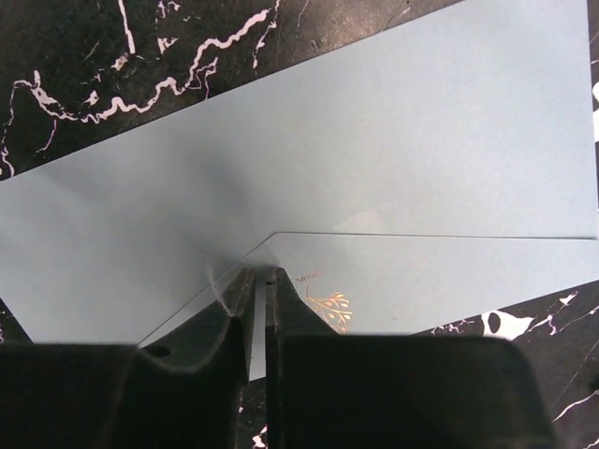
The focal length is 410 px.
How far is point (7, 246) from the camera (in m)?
0.147
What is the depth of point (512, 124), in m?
0.131
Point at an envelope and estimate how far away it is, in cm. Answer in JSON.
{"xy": [386, 170], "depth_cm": 13.7}
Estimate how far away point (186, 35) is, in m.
0.121
